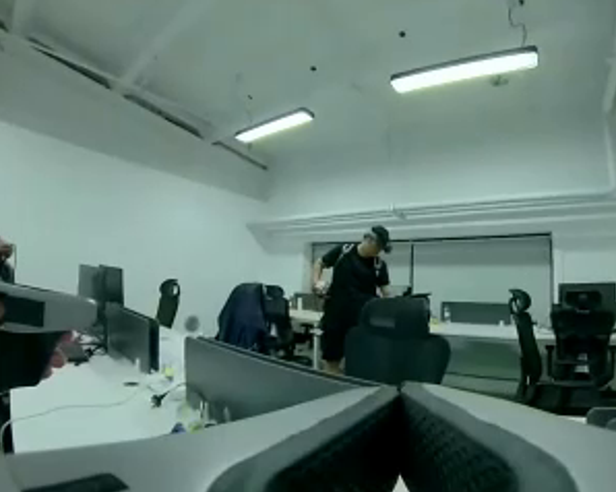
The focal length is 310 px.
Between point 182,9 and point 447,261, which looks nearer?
point 182,9

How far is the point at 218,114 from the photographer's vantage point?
4.374 m

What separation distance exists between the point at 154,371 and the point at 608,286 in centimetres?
350.2

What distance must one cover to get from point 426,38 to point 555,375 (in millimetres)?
3089

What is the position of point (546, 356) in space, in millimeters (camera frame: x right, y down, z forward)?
(2092, 1073, 2205)

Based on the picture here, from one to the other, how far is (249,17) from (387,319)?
2.844 metres

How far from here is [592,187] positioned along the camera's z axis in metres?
2.112

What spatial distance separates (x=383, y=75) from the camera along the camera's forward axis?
9.742ft

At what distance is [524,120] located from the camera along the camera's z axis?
2636 millimetres

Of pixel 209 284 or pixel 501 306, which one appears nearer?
pixel 501 306

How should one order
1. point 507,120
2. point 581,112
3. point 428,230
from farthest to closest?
1. point 428,230
2. point 507,120
3. point 581,112

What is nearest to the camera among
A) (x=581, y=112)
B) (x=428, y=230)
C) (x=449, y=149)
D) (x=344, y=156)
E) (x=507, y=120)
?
(x=581, y=112)

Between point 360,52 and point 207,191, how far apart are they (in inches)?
115.06

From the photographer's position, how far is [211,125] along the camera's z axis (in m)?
4.568

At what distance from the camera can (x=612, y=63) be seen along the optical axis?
1.282 meters

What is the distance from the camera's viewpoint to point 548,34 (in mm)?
1736

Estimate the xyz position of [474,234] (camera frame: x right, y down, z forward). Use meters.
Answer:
(1.918, -0.122, 3.273)

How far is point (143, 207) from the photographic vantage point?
395.5 centimetres

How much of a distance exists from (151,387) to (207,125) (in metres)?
4.196

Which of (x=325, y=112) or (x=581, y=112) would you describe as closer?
(x=581, y=112)

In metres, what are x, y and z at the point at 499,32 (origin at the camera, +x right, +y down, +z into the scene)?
(1.522, -1.874, 1.980)

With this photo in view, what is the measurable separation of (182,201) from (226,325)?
2675 mm

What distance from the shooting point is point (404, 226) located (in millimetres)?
3794
